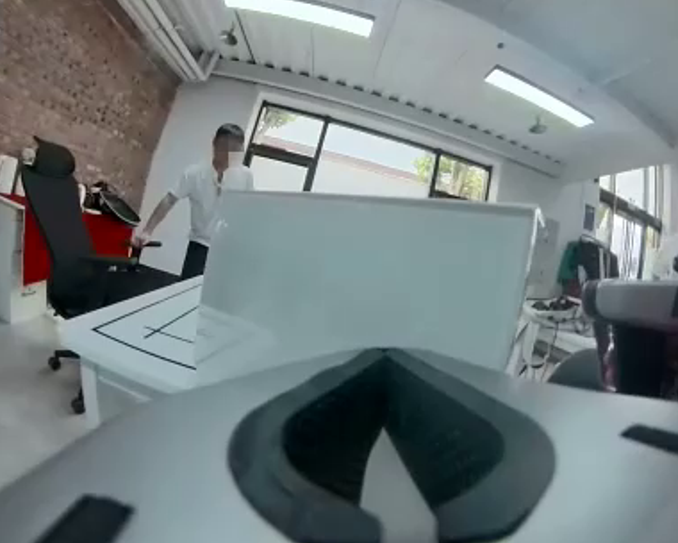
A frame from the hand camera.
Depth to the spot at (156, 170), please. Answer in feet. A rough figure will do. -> 9 ft
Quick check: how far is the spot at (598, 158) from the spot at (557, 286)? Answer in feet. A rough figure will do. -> 7 ft
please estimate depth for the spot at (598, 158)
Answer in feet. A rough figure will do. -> 8 ft
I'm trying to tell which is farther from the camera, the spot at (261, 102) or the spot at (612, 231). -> the spot at (612, 231)
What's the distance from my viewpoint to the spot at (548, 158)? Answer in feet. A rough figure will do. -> 10 ft
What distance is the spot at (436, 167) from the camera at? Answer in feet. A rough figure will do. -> 11 ft
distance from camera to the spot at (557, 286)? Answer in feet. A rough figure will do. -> 11 ft
